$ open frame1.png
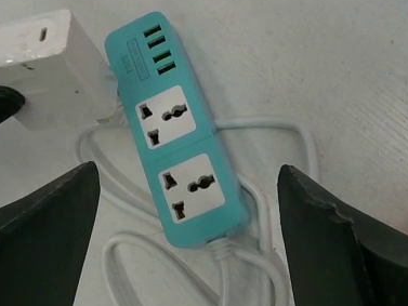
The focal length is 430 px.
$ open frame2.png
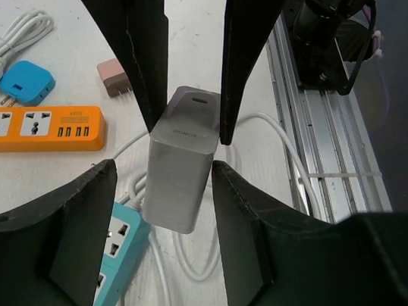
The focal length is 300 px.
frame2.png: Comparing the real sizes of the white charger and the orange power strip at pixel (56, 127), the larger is the orange power strip.
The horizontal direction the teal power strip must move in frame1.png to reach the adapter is left.
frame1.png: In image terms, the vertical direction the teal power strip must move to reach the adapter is up.
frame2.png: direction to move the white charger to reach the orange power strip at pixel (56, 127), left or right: left
